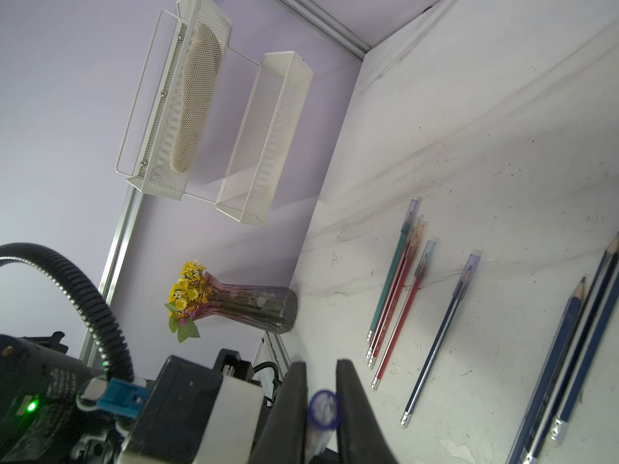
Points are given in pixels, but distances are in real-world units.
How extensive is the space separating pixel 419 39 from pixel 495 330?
18.49 inches

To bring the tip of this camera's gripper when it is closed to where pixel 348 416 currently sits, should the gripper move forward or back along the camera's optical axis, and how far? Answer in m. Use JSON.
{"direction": "back", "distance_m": 0.029}

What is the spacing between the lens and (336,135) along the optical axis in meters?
0.71

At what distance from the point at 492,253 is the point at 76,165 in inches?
28.36

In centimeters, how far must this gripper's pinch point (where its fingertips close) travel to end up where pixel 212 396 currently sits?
5.0

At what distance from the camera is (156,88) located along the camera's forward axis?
544mm

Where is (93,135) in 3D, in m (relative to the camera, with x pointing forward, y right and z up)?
(0.534, -0.431, 0.180)

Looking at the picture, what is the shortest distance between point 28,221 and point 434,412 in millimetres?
749

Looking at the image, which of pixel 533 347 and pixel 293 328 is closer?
pixel 533 347

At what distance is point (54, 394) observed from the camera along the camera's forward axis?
137mm

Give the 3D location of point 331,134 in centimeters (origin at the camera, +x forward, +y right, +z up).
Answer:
(70.9, 6.3, 25.1)

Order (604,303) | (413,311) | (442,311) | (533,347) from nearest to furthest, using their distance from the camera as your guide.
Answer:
(604,303) → (533,347) → (442,311) → (413,311)

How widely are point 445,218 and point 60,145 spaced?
69.7cm

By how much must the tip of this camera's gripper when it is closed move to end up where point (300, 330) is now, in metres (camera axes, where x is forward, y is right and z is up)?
(0.487, -0.022, -0.155)

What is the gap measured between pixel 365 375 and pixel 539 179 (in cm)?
30.6

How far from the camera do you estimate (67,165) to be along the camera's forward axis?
1.738 ft

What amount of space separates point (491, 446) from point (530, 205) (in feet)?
0.66

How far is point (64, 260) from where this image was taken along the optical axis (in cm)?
12.8

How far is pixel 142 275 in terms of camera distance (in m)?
0.62

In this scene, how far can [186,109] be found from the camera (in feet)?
1.51

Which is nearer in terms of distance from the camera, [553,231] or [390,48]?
[553,231]

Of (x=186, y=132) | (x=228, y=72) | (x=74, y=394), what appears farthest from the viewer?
(x=228, y=72)

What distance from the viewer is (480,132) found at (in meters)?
0.30

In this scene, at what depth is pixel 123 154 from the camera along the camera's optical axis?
54.8cm

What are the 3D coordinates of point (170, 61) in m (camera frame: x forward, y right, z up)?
(0.535, -0.281, 0.325)

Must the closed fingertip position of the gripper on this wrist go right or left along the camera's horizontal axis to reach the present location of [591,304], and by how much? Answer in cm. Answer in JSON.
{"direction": "right", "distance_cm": 20.1}

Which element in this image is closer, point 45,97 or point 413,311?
point 413,311
